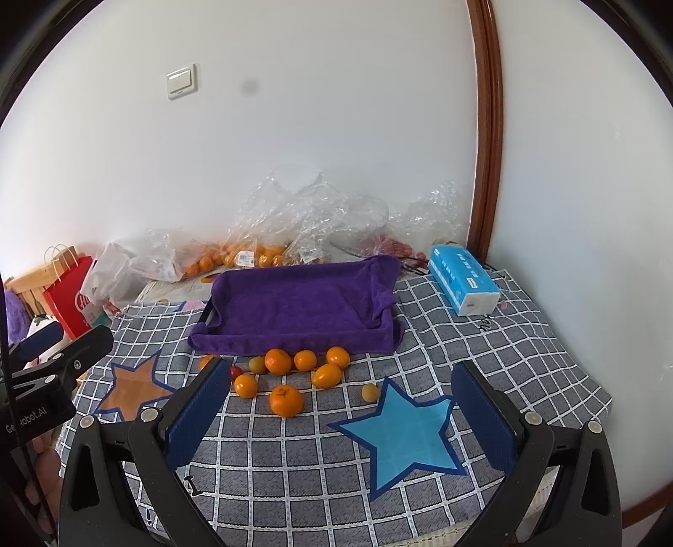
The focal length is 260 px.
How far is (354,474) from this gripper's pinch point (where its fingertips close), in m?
0.202

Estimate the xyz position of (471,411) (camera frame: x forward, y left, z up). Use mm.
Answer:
(85, -51, -49)

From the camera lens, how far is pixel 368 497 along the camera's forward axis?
0.688ft

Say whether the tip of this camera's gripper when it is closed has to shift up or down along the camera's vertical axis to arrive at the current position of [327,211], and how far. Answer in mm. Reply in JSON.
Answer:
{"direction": "up", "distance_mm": 194}

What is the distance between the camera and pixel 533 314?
16.82 inches

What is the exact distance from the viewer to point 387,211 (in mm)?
489

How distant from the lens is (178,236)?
0.501 m

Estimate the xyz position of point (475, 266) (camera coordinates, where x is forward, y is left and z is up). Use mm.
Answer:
(456, -260, 39)

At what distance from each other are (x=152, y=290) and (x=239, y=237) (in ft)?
0.920

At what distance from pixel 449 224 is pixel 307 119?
1.396ft

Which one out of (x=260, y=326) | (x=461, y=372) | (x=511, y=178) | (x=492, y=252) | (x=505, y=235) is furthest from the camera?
(x=492, y=252)

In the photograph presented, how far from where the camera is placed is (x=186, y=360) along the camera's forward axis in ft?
1.201

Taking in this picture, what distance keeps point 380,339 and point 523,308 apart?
33.0cm

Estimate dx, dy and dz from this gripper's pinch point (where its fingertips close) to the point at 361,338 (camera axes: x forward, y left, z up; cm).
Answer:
(24.6, -2.8, -3.9)

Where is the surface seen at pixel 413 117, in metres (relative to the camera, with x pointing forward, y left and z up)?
(0.529, -0.180, 0.421)

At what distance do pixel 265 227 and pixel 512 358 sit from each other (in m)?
0.583

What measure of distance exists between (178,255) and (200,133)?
319mm

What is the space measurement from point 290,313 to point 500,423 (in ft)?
1.394

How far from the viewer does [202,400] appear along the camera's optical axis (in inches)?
3.14

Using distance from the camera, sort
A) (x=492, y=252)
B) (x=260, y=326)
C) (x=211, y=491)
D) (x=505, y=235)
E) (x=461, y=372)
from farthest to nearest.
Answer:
(x=492, y=252) > (x=505, y=235) > (x=260, y=326) > (x=211, y=491) > (x=461, y=372)

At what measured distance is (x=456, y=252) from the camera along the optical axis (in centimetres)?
49.0

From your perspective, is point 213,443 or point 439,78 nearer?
point 213,443

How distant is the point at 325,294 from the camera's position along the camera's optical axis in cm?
50.4

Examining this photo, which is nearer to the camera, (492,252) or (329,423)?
(329,423)

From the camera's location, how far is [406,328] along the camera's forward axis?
16.15 inches

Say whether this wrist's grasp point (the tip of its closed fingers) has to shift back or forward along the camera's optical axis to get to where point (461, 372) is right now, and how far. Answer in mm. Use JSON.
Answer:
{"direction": "back", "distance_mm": 32}

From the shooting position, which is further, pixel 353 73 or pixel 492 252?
pixel 492 252
